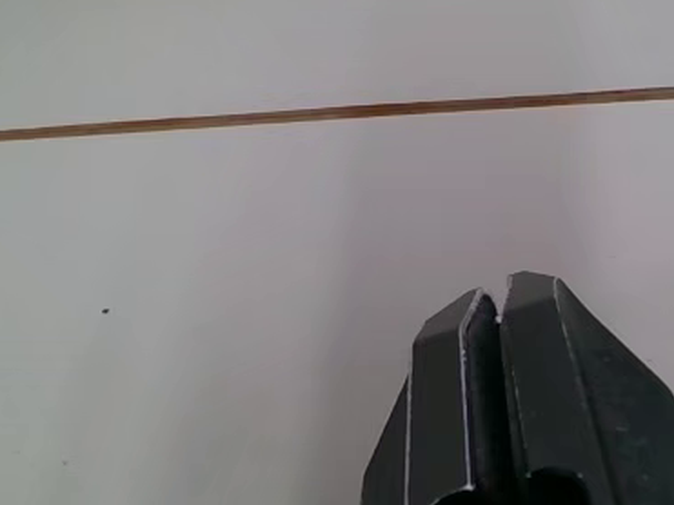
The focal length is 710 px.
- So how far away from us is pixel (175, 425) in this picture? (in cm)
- 11.7 centimetres.
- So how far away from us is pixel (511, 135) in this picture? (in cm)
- 12.4 centimetres.
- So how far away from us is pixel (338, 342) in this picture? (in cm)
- 11.3 centimetres.
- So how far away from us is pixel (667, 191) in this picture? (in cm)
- 11.0 centimetres.
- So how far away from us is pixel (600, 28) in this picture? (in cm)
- 13.1 centimetres.
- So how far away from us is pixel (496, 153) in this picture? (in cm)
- 12.3 centimetres.
